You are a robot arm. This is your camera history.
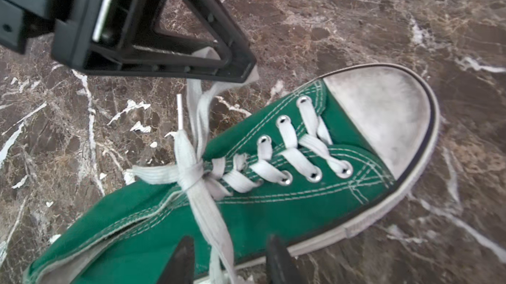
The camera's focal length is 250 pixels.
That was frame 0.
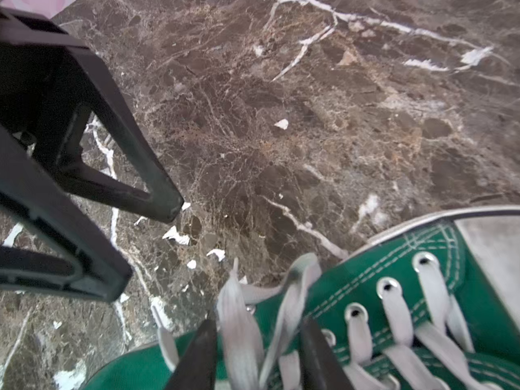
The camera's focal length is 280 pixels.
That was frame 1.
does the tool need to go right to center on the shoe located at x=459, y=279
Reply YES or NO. YES
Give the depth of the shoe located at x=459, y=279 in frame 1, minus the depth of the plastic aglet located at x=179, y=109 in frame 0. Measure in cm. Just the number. -12
